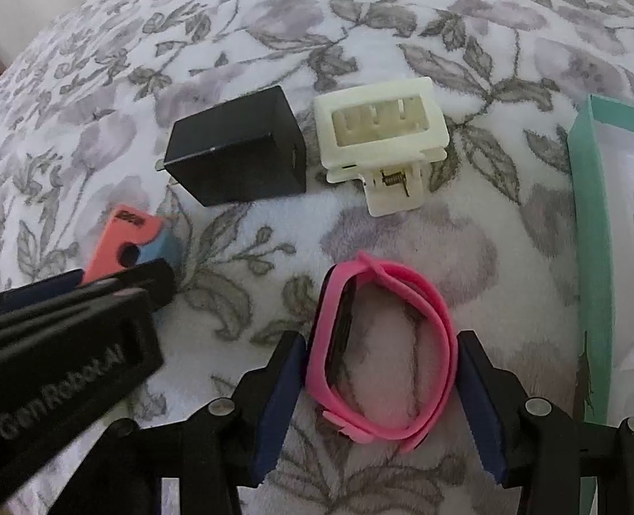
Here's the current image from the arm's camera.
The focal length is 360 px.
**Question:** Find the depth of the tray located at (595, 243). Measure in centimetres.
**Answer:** 9.9 centimetres

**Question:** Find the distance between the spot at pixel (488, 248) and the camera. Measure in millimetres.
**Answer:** 128 millimetres

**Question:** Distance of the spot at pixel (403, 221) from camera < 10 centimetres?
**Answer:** no

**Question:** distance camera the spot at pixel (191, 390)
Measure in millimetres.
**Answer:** 133 millimetres

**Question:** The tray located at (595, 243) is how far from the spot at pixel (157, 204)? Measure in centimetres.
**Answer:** 19.8 centimetres

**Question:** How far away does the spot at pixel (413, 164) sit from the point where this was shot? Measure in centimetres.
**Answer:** 12.5 centimetres

